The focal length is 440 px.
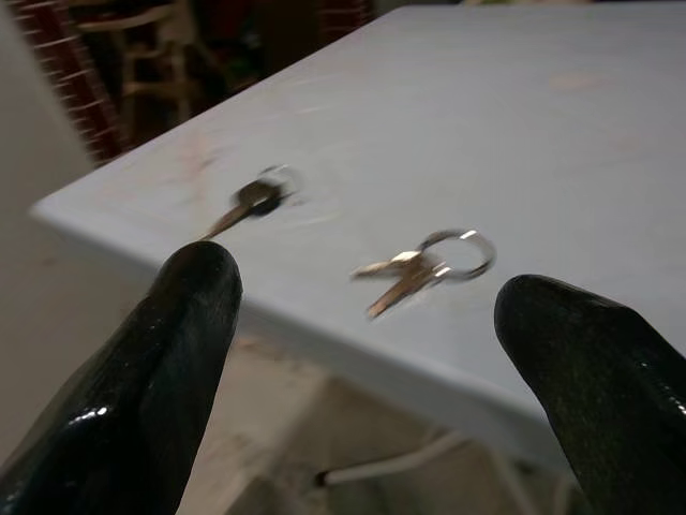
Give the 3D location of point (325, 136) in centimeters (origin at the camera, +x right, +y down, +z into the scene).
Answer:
(-2.1, -11.9, 42.2)

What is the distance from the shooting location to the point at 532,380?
9.1 centimetres

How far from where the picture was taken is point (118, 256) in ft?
1.078

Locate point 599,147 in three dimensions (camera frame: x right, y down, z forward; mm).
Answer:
(197, -87, 337)

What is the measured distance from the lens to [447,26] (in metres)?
0.849

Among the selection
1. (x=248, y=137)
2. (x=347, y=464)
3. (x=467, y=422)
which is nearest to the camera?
(x=467, y=422)

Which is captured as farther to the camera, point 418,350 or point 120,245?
point 120,245

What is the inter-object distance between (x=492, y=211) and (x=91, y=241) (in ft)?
1.003

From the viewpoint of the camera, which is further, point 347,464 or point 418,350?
point 347,464

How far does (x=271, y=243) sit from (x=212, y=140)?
0.218 m

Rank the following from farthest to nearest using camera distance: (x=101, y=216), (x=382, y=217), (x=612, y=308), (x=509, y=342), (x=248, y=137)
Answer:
(x=248, y=137)
(x=101, y=216)
(x=382, y=217)
(x=509, y=342)
(x=612, y=308)

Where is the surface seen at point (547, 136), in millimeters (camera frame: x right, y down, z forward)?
(168, -103, 363)

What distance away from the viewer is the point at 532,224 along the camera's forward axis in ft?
0.888

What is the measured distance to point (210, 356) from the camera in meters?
0.083

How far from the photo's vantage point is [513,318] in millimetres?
100

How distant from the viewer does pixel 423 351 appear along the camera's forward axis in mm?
209

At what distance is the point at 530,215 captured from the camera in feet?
0.916

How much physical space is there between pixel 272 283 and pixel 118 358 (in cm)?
20.3

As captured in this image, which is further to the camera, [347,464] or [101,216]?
[347,464]

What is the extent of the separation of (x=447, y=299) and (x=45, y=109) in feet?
2.901

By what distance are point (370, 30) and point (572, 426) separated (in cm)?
92.6

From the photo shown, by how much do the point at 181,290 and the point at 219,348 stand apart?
0.056ft

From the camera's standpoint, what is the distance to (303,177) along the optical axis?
14.21 inches
